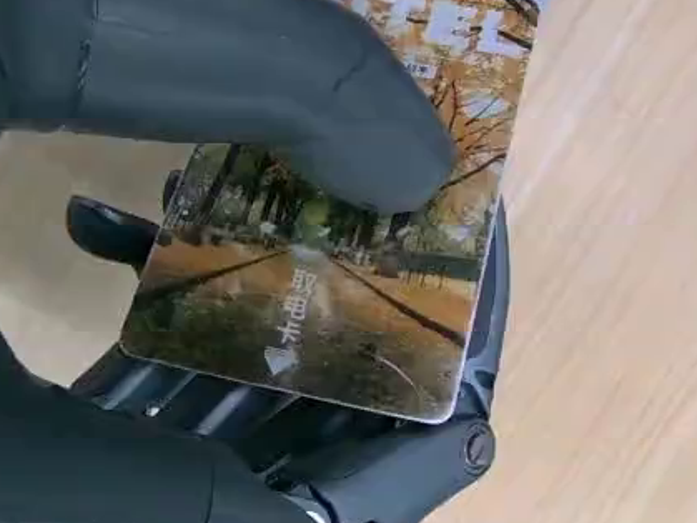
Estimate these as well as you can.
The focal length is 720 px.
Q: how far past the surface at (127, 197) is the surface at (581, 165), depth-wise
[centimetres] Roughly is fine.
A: 3
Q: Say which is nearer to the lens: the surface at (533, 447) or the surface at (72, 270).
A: surface at (72, 270)
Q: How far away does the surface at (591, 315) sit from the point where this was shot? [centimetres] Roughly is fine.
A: 24
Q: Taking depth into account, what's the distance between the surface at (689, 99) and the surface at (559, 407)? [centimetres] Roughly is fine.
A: 11
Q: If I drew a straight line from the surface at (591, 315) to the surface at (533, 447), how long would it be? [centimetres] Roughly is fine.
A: 5
